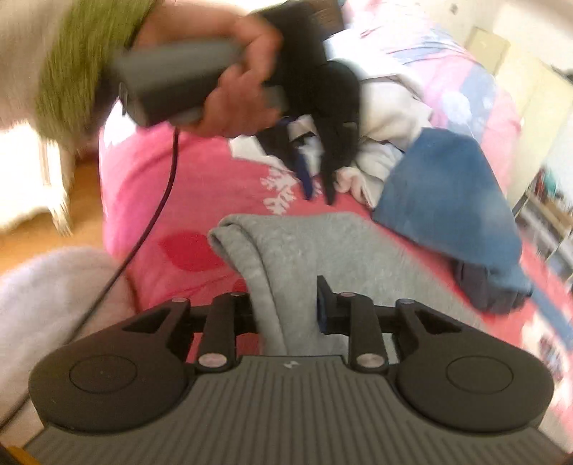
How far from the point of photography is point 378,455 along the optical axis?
3.4 cm

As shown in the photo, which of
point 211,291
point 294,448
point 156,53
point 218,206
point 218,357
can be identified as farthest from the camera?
point 218,206

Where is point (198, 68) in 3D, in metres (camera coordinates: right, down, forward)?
(-0.053, -0.097, 0.122)

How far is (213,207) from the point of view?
12.48 inches

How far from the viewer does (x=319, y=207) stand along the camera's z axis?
0.38 meters

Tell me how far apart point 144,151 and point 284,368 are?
0.40 meters

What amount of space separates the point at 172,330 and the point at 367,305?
0.225ft

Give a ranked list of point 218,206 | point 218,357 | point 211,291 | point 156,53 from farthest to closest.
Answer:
point 218,206
point 211,291
point 156,53
point 218,357

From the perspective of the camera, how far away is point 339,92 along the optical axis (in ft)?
0.52

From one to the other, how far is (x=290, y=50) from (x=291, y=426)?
0.19 meters

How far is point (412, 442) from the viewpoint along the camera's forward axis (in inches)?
1.39

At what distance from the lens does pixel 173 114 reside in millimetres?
130

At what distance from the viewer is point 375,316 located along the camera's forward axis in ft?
0.28

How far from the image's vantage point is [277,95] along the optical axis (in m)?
0.17

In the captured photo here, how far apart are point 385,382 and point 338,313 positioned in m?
0.05

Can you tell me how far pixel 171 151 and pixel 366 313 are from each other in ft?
1.26

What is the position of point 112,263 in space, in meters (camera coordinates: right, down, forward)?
(-0.164, 0.022, 0.203)

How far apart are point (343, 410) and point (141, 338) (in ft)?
0.19

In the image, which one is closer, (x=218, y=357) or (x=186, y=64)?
(x=218, y=357)

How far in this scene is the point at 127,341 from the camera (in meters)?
0.06

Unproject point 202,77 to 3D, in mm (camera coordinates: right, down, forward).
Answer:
(-52, -93, 126)

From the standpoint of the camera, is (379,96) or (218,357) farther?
(379,96)
